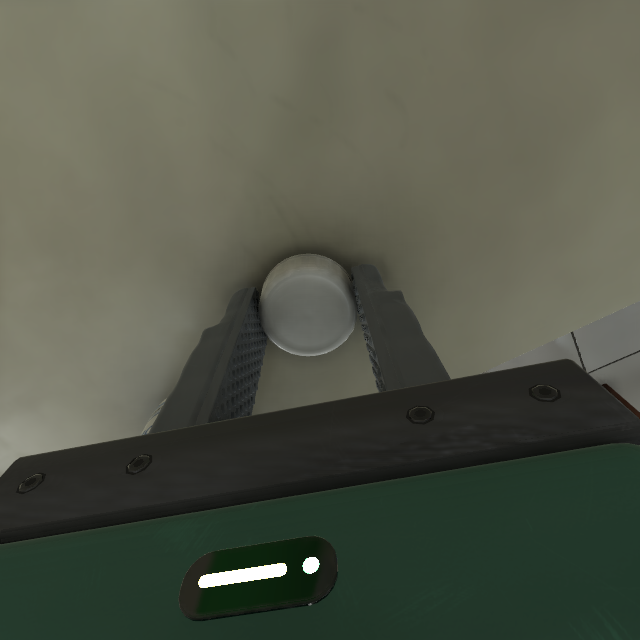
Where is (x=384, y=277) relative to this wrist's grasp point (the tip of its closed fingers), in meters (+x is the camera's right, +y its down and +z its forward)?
(0.036, -0.011, 0.006)

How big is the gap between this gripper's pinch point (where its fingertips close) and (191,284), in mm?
57

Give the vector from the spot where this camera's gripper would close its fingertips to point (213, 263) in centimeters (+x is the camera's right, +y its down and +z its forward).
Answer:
(-4.5, -1.7, 0.2)

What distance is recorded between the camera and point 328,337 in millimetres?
176

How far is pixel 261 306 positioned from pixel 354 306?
0.039 meters

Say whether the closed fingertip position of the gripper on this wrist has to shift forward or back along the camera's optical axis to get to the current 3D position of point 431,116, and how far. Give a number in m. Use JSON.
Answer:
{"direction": "back", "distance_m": 0.023}

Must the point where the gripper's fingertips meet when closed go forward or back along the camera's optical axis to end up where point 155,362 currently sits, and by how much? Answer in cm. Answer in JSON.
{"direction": "forward", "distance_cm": 2.4}

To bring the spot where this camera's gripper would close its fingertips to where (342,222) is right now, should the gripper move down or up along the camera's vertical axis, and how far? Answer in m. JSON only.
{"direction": "up", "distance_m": 0.035}

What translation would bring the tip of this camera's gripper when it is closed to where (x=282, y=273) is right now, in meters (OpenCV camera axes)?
(-0.010, -0.010, -0.022)

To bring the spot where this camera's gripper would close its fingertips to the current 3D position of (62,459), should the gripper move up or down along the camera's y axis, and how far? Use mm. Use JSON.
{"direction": "down", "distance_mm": 36}

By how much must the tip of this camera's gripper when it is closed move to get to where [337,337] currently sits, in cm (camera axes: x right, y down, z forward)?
(1.3, 1.7, -1.0)

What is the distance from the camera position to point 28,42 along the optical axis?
0.149 m

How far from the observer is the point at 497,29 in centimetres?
15.0

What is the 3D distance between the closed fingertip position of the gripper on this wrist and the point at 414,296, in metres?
0.053

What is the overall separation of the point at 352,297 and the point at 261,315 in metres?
0.039

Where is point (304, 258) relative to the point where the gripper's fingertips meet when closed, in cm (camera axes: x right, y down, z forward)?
(-0.1, -1.7, -1.4)

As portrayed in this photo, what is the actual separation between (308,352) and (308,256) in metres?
0.043

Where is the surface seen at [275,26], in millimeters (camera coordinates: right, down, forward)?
(-17, -109, 148)

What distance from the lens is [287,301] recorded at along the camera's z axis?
6.60 inches

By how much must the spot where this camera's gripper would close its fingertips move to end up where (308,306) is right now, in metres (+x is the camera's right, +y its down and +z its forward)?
(0.000, 0.003, -0.016)
